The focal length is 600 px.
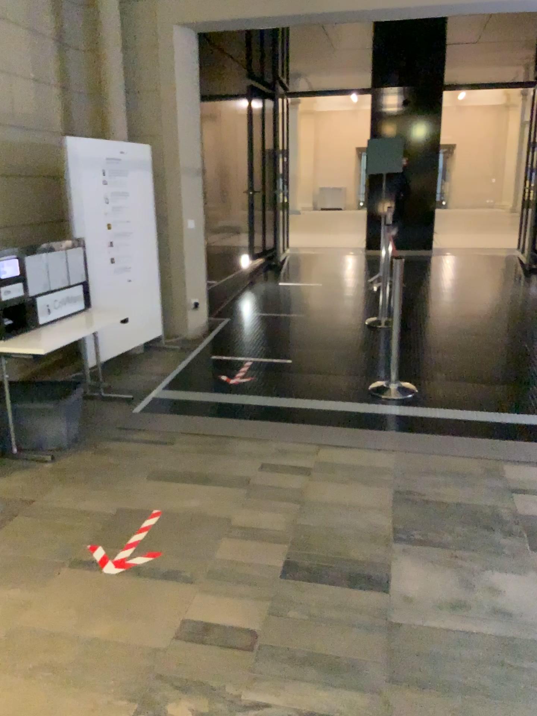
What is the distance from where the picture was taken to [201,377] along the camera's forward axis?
4.87m

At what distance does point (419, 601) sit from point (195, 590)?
0.88 m

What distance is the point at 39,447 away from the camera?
3.65 metres

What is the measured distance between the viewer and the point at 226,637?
2143 mm

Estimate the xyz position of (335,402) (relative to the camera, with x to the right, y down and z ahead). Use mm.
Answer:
(491, 378, 4309)

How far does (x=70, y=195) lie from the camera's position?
178 inches

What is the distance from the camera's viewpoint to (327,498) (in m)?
3.10

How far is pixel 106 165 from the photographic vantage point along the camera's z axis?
473 centimetres

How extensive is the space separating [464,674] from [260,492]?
141 cm

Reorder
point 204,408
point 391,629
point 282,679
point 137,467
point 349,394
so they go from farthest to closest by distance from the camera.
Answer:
point 349,394 > point 204,408 > point 137,467 > point 391,629 > point 282,679

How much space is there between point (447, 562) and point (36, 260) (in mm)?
2951

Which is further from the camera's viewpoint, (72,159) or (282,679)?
(72,159)

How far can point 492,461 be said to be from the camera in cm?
346

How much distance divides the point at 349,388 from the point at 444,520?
6.36ft

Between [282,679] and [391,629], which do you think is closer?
[282,679]

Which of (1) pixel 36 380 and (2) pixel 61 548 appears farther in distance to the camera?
(1) pixel 36 380

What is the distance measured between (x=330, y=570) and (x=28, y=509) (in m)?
1.55

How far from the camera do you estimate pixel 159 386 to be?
469 cm

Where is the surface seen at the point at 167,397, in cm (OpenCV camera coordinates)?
(-75, 35, 449)

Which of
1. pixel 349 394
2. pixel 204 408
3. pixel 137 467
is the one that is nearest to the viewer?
pixel 137 467

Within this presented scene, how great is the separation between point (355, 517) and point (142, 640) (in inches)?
47.0

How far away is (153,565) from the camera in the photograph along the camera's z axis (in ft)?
8.36

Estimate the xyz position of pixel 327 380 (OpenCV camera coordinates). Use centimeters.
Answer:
(49, 25, 488)
